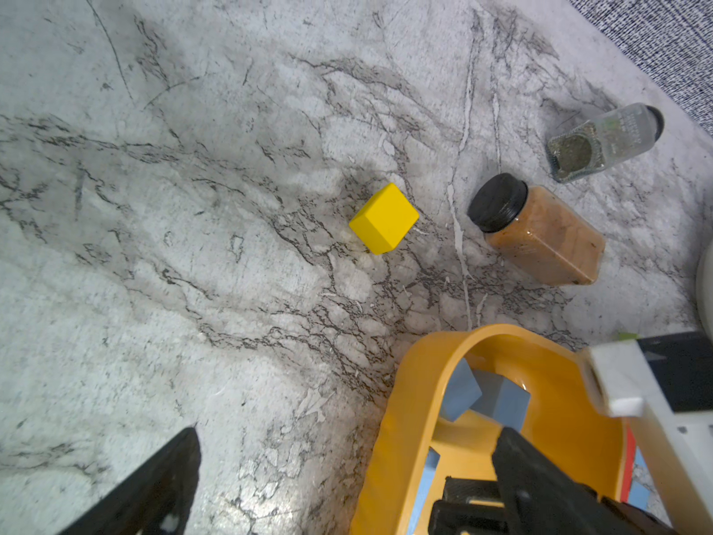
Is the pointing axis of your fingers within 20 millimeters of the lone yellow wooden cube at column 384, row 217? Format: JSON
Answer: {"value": false}
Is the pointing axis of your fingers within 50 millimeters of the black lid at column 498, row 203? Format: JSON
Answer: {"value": false}
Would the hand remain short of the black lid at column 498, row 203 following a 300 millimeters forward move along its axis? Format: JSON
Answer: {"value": false}
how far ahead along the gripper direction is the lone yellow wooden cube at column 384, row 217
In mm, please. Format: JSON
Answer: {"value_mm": 121}
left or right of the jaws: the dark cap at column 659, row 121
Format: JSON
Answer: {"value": "right"}
